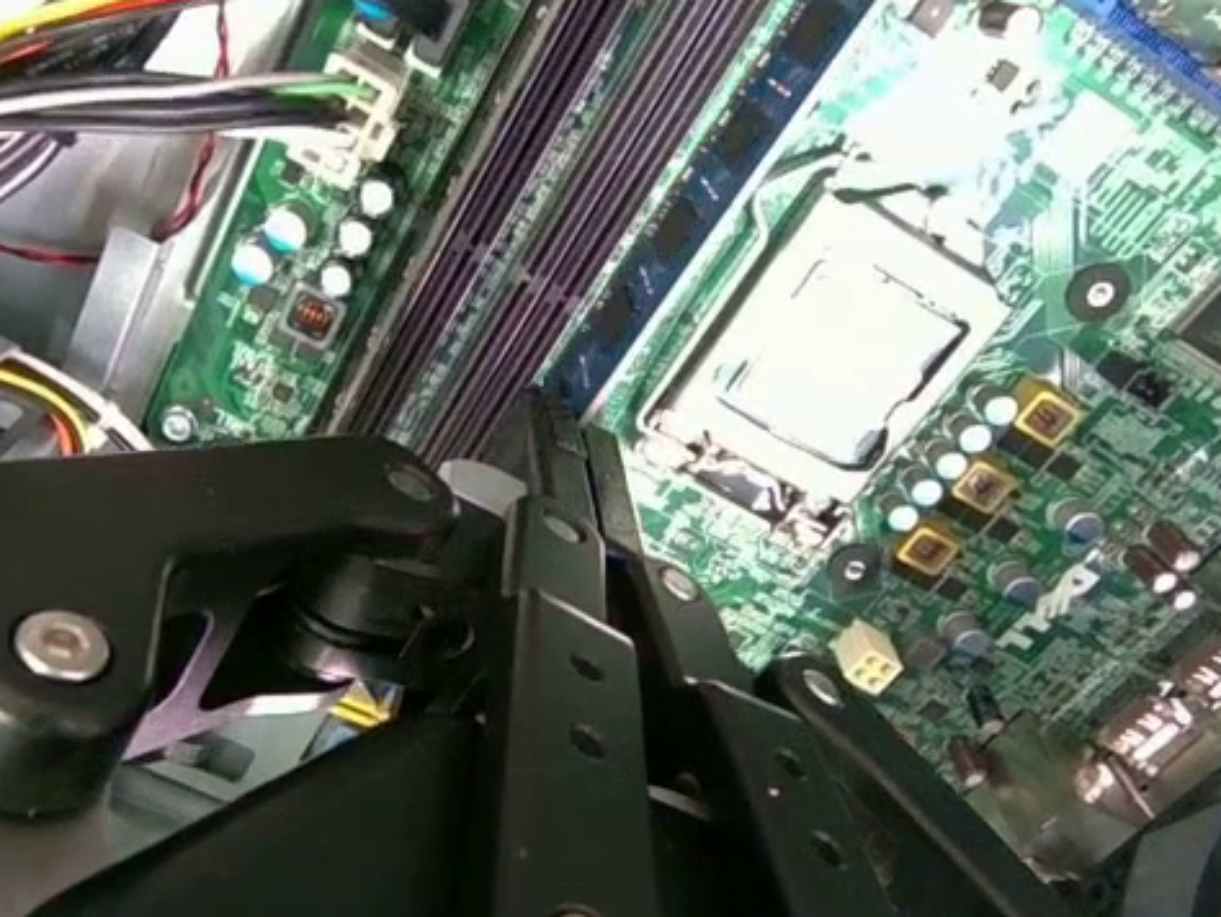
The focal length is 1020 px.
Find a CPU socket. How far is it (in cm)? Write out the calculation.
Pixel: (851, 333)
Edges: (746, 464), (923, 236)
Span in pixels = √((923 − 746)² + (464 − 236)²) = 289 px
Real span ≈ 5.6 cm
Distance from the camera = focal length × real span / span in pixels = 1020 × 5.6 / 289 = 19.8 cm
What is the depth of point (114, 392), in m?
0.224
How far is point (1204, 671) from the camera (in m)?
0.236
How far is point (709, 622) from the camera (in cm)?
12.5
